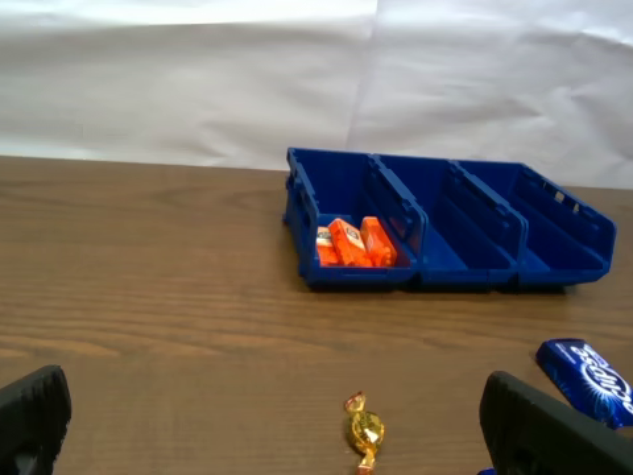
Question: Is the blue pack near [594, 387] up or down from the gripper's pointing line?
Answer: For pointing at the blue pack near [594, 387], the required vertical shift in the gripper frame is down.

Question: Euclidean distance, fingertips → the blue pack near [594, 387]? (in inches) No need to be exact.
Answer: Around 12 inches, I'd say.

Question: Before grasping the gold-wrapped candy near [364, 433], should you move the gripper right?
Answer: yep

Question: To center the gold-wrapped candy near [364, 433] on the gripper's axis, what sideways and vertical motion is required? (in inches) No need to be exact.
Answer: It's 2 inches right and 6 inches down in the gripper's frame.

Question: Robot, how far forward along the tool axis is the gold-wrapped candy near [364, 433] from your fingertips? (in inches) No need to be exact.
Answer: Roughly 4 inches.

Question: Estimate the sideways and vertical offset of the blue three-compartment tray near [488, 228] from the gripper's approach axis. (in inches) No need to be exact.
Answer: Go 8 inches right and 4 inches down.

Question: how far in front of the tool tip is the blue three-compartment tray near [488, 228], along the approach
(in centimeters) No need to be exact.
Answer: The blue three-compartment tray near [488, 228]: 32 centimeters.

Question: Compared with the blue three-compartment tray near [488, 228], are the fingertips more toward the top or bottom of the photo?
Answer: The fingertips are nearer the bottom of the photo than the blue three-compartment tray near [488, 228].

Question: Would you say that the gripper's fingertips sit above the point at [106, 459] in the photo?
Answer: Yep.

